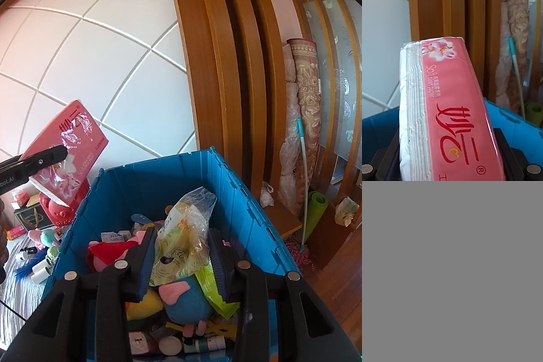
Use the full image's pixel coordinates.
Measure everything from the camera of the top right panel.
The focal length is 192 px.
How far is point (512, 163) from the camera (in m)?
0.080
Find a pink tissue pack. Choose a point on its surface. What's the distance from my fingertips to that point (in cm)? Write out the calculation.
Where the fingertips would meet: at (450, 131), depth ≈ 13.1 cm
Pink tissue pack: at (447, 134), depth ≈ 8.6 cm
Forward = object depth − fingertip depth = 8.6 − 13.1 = -4.5 cm
Right of the fingertips ≈ -0.1 cm
Down from the fingertips ≈ -1.1 cm
Distance = √(forward² + right² + down²) = √((-4.5)² + (-0.1)² + (-1.1)²) = 4.6 cm
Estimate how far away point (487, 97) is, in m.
1.104
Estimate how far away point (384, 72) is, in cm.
75.6
